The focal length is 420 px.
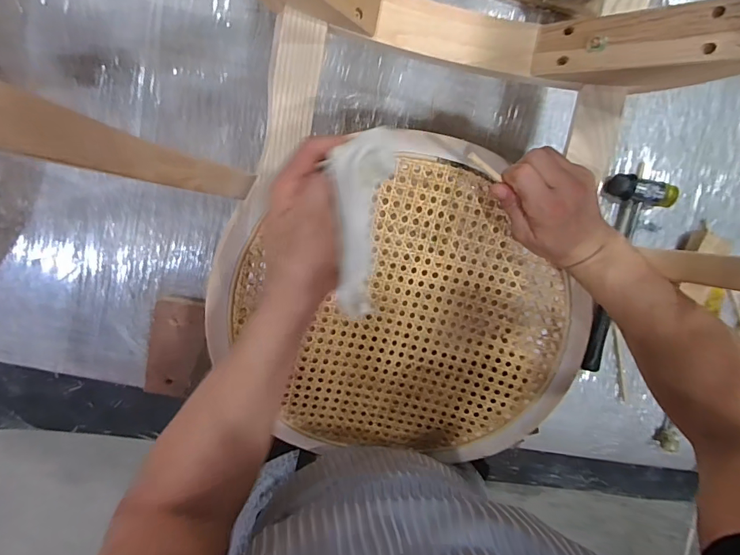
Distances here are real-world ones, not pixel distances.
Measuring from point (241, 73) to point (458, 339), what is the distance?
0.44 meters

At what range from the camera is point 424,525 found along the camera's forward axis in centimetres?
31.0

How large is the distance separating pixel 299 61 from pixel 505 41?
0.736 feet

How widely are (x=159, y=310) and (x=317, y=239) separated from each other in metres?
0.35

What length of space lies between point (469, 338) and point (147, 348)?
0.44 m

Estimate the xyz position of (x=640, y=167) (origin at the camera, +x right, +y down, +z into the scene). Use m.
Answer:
(0.389, -0.158, 0.609)

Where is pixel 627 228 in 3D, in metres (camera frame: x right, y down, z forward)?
(0.375, -0.071, 0.618)

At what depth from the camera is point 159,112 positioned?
54.1 cm

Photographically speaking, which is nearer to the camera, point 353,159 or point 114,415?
point 353,159

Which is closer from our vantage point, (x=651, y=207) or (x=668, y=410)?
(x=668, y=410)

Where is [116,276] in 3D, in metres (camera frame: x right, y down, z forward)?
(-0.340, -0.001, 0.567)

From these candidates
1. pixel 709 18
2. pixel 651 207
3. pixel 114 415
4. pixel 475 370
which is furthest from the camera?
pixel 114 415

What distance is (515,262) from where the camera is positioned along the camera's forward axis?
1.640 ft

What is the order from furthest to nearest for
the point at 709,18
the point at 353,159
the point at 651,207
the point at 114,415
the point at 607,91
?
1. the point at 114,415
2. the point at 651,207
3. the point at 607,91
4. the point at 709,18
5. the point at 353,159

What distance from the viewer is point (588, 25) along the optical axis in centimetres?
42.1

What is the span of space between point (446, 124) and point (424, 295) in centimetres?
24.2

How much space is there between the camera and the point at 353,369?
1.787ft

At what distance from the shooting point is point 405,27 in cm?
45.0

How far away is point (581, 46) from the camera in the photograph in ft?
1.39

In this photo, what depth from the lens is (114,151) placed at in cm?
26.2

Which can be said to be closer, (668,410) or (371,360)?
(668,410)

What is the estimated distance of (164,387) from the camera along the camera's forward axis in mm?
582

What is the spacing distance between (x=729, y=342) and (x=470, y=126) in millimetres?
381
